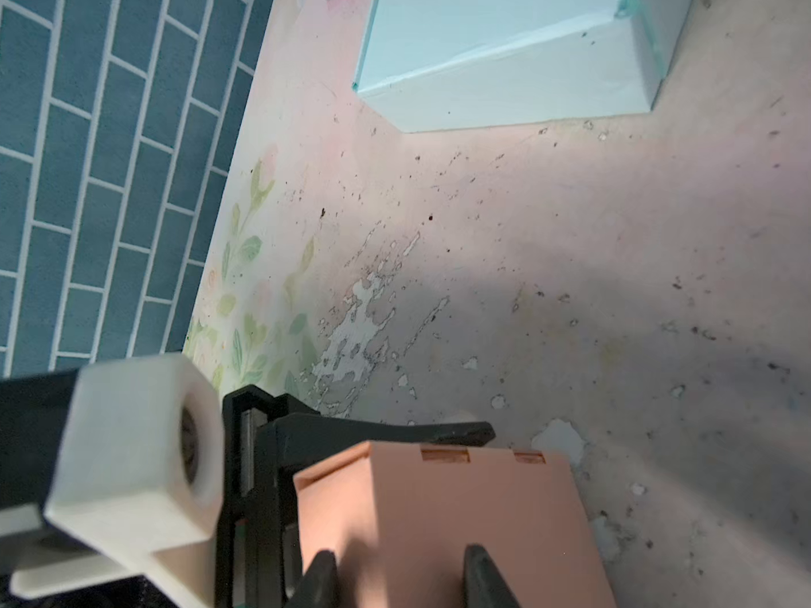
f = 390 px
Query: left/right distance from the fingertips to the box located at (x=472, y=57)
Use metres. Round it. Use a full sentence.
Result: The lateral move that lines the hand up with the box located at (x=472, y=57) is 0.03 metres right.
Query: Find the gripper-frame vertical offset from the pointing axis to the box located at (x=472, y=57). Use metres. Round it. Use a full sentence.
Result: From the hand camera's perspective, the box located at (x=472, y=57) is offset from the gripper centerline by 0.12 metres up.
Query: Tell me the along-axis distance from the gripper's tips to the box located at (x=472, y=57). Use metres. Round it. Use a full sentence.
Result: The fingertips would draw level with the box located at (x=472, y=57) after a forward move of 0.14 metres.
